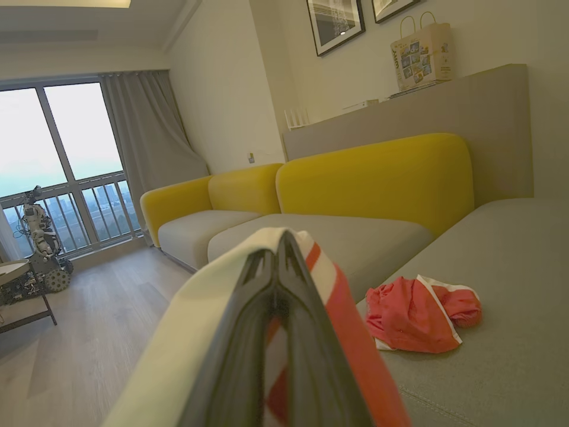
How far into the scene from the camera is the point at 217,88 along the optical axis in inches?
111.95

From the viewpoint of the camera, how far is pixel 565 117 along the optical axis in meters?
1.109

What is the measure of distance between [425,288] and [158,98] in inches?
149.31

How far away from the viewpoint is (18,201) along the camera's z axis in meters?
2.732

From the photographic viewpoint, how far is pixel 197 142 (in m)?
3.576

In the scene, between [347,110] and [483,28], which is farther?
[347,110]

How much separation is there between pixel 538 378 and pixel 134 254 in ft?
11.470

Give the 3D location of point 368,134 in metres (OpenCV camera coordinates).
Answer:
(0.477, -0.449, 1.634)

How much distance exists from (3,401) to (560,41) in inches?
108.06

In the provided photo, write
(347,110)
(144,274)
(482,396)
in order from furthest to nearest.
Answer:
1. (144,274)
2. (347,110)
3. (482,396)

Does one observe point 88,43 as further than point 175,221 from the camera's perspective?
Yes

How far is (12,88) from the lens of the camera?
9.327ft

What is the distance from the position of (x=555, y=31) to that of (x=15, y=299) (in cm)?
403.2

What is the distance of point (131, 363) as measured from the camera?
128.8 cm

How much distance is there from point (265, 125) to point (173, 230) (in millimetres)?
1139

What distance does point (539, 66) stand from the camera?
1130mm

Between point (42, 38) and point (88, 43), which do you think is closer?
point (42, 38)

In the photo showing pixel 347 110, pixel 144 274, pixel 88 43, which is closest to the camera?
pixel 347 110

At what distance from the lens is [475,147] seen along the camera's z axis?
1224 mm

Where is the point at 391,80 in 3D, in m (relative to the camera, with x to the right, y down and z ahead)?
(0.664, -0.828, 1.772)

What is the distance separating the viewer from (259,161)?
2.611m

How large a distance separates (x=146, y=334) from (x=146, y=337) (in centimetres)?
2.6

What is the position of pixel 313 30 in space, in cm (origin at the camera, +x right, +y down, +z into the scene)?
(21.3, -137.4, 211.0)
